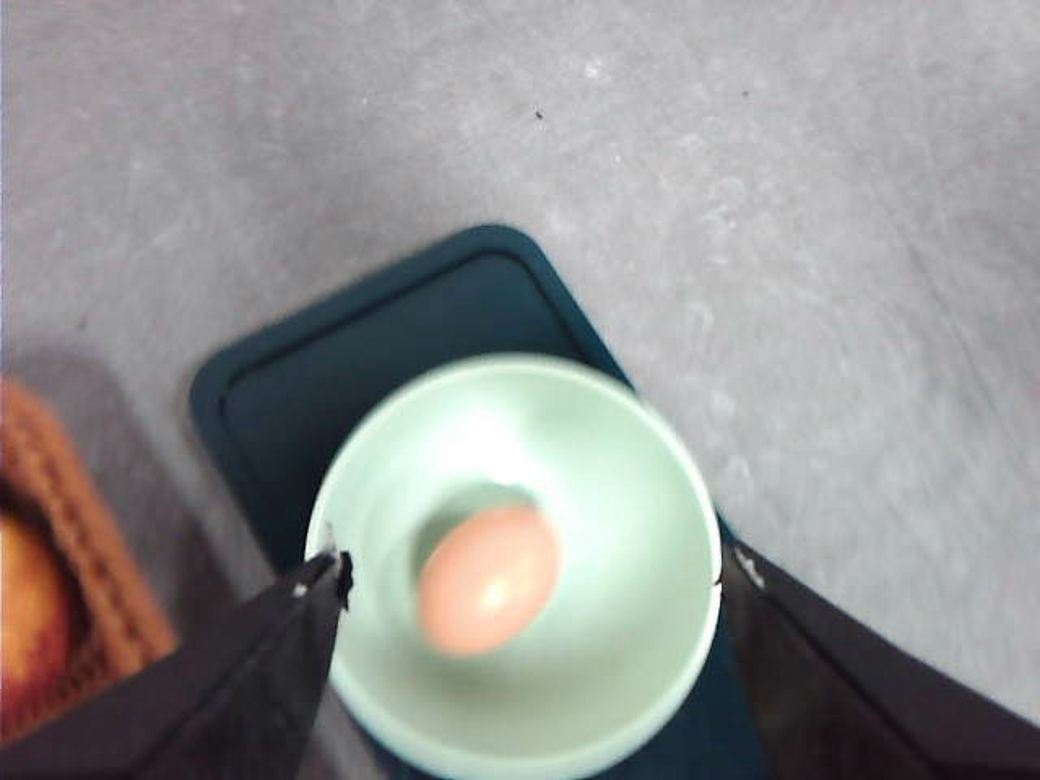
- If a line-scan sensor read this frame column by column starting from the left edge, which would it capture first, the egg at pixel (489, 576) or the red apple?
- the red apple
- Where should a highlight box go to cover the red apple, left or right?
- left
